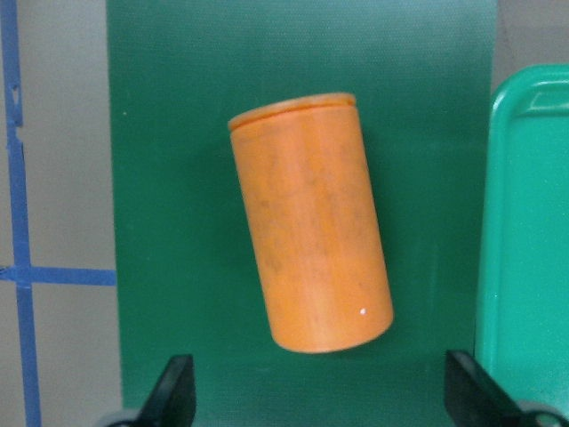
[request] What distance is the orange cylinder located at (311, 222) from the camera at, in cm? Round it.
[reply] Close to 13 centimetres.
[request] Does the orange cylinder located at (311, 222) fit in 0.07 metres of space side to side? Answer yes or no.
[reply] Yes
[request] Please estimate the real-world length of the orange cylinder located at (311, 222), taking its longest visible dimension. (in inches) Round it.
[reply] Somewhere around 3 inches.
